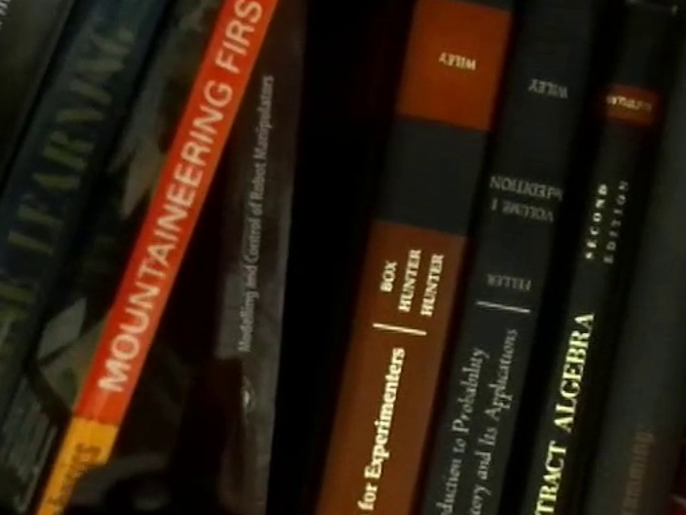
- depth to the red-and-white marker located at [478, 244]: No red-and-white marker in view.
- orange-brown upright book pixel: [399, 385]
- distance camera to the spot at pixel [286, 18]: 11.0 inches.
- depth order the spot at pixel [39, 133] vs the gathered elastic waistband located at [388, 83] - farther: Not in frame.
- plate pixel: Not in view.
